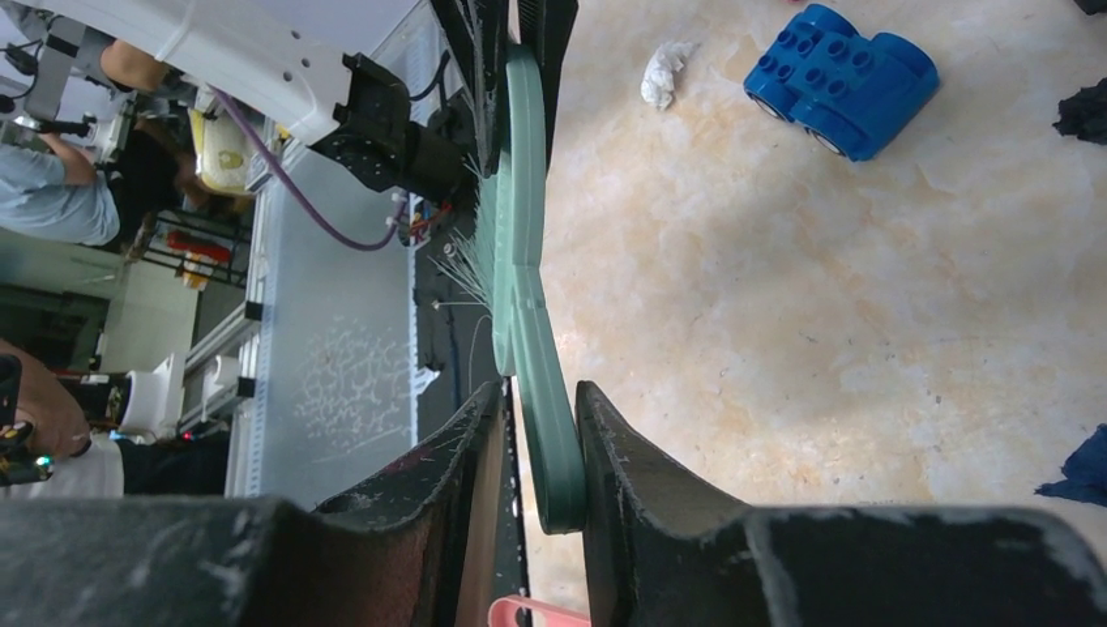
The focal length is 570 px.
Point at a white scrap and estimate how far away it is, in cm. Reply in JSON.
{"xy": [670, 58], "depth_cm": 40.0}
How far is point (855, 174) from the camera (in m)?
0.306
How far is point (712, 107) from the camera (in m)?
0.380
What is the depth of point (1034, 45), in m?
0.262
